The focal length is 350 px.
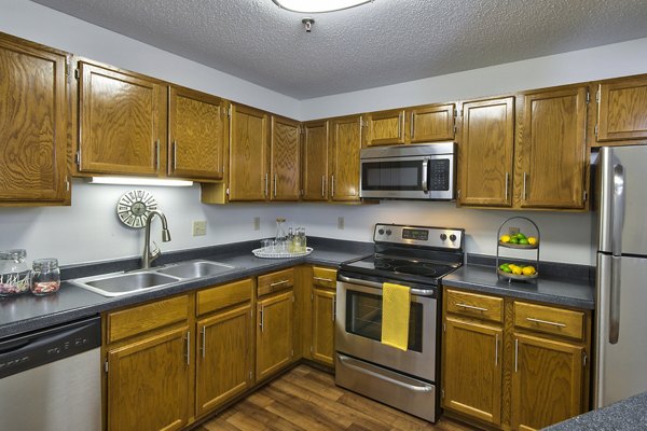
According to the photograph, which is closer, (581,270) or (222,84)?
(581,270)

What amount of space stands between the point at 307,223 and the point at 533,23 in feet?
7.92

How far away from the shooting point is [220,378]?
7.27 feet

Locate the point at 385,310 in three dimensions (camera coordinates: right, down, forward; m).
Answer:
(0.42, 0.64, 2.33)

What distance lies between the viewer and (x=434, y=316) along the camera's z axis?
2.18 metres

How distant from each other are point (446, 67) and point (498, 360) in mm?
2081

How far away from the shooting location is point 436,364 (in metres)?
2.21

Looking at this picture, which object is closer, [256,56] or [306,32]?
[306,32]

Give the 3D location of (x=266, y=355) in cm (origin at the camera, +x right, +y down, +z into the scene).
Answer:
(-42, 103, 256)

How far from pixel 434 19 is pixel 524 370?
2060 millimetres

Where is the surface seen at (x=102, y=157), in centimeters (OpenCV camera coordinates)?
(-119, -31, 186)

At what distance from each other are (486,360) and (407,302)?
1.85 ft

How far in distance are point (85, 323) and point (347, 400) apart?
5.71ft

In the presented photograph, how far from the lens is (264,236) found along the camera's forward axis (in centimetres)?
339

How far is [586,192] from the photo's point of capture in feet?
6.59

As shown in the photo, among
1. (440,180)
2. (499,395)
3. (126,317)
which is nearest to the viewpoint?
(126,317)

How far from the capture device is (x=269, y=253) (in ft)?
9.44

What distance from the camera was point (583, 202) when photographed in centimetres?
202

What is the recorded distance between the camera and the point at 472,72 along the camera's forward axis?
2678 mm

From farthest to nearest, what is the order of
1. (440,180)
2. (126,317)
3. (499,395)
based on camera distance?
(440,180)
(499,395)
(126,317)

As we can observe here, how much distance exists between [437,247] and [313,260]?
0.99m

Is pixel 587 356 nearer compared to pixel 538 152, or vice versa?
pixel 587 356

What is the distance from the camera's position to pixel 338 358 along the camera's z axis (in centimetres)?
262
